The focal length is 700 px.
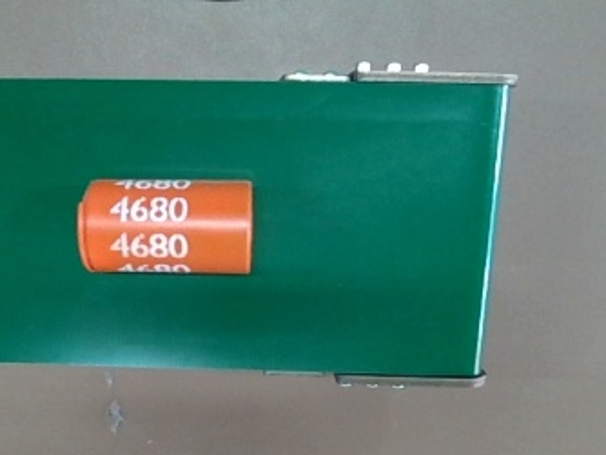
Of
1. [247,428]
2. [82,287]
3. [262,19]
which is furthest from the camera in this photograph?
[247,428]

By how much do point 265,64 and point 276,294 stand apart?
141 mm

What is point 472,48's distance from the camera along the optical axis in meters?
0.428

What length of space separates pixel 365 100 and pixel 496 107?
0.213 feet

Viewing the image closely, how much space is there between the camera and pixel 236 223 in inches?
13.19

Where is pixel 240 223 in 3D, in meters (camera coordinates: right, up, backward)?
(-0.030, 0.001, -0.335)

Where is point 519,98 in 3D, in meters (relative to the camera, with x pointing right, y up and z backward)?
(0.124, 0.073, -0.434)

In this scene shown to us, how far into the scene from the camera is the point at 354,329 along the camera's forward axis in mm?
370

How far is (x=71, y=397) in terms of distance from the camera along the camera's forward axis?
43.9 cm

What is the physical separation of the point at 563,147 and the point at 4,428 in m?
0.393

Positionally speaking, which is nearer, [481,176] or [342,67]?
[481,176]

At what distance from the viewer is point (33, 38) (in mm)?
411

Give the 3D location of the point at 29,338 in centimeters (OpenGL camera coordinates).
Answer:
(-14.5, -5.8, -35.5)

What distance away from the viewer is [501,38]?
1.406 feet

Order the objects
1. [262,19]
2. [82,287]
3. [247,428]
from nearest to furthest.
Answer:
[82,287] → [262,19] → [247,428]

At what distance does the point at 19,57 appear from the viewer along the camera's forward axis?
0.411m

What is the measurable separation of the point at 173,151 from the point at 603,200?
261 millimetres

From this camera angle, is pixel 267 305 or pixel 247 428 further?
pixel 247 428

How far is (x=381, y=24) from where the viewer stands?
423 millimetres

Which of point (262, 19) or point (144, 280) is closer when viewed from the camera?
point (144, 280)

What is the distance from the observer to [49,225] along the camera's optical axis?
35.1cm

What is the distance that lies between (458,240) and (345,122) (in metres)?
0.084

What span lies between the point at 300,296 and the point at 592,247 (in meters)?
0.196
